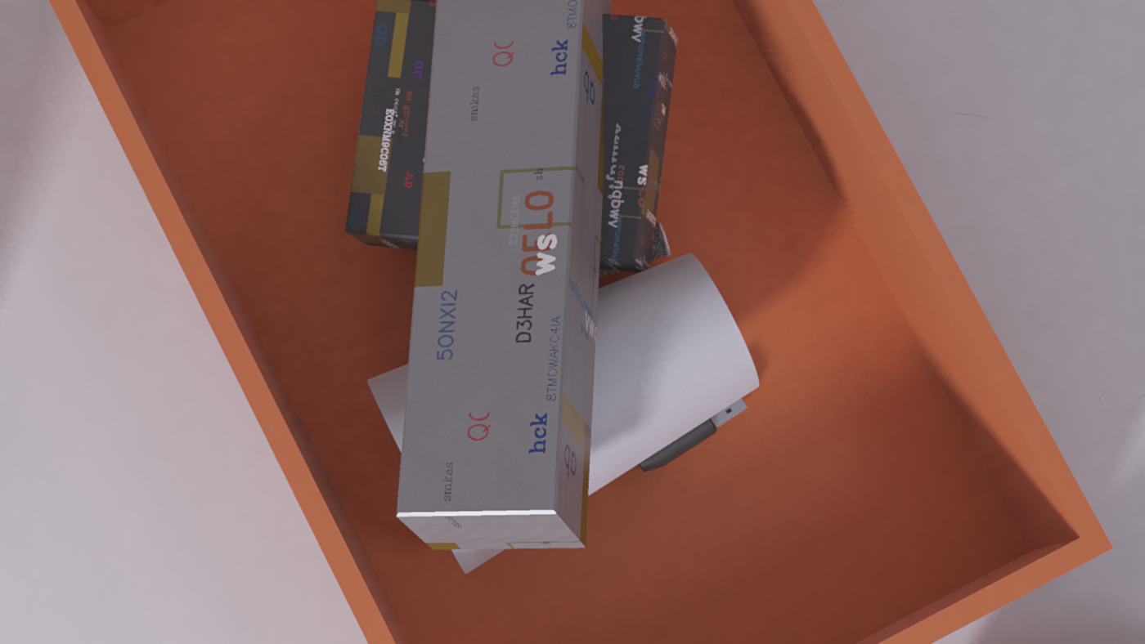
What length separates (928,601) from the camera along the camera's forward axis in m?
0.72

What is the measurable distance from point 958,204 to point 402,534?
0.681ft

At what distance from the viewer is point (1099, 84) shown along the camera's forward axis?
2.459ft

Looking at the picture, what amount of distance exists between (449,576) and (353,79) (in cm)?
16.4

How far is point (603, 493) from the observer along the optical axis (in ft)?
2.38

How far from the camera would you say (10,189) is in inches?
29.37

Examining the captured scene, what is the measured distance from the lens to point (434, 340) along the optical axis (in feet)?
2.12

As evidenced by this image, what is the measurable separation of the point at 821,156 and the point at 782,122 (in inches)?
0.73

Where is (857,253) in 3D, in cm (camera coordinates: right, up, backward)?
(9.2, 2.2, -73.8)

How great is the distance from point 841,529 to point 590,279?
0.408 feet

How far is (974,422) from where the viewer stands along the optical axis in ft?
2.33

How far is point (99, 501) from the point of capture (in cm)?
73.0

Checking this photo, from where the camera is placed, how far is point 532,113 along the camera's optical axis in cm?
66.4

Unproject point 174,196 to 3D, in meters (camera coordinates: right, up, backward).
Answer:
(-0.117, 0.037, -0.676)

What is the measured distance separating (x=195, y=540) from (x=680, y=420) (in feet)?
0.53

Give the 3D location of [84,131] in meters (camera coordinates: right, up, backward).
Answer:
(-0.159, 0.062, -0.749)

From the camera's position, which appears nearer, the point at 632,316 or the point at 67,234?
the point at 632,316

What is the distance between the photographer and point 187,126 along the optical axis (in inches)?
29.36

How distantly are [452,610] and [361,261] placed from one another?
115 millimetres
